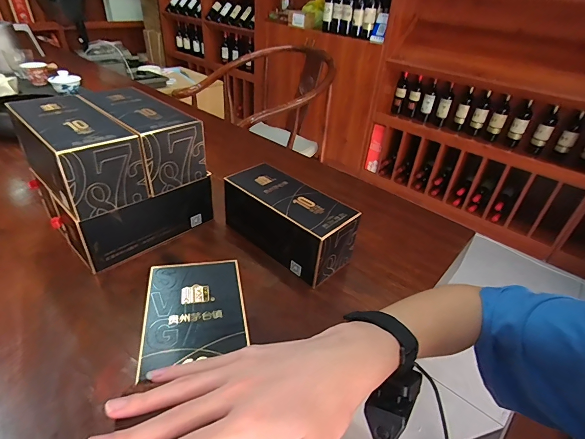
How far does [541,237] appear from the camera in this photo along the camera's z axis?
2182 mm

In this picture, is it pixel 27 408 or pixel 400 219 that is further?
pixel 400 219

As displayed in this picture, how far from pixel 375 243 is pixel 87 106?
0.500m

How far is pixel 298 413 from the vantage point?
0.219 meters

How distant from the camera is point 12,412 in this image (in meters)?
0.319

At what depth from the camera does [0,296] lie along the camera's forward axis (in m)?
0.437

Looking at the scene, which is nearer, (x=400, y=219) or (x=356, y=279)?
(x=356, y=279)

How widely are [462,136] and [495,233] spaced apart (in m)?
0.723

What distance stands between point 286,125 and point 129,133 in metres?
1.530

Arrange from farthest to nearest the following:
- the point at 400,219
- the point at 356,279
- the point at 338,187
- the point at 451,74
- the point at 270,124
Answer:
the point at 451,74 > the point at 270,124 > the point at 338,187 > the point at 400,219 > the point at 356,279

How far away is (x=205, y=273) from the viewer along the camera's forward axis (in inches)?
14.48

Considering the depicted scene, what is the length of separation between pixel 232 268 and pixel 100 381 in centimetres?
18.0

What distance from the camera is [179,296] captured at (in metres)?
0.338

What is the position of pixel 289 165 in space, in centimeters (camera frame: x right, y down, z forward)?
(-0.6, -12.8, 79.8)

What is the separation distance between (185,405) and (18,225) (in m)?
0.516

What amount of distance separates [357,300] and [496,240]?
2351 millimetres

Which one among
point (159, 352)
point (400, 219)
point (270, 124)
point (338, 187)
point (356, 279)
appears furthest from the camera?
point (270, 124)

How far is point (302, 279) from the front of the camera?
502mm

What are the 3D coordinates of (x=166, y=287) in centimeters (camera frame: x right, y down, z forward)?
(-12.9, 7.0, 34.6)

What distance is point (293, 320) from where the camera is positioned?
0.434 m

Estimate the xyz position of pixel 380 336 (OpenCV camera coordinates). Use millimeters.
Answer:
(72, 96, 278)

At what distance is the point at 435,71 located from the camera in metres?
2.416

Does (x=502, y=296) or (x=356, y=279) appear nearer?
(x=502, y=296)
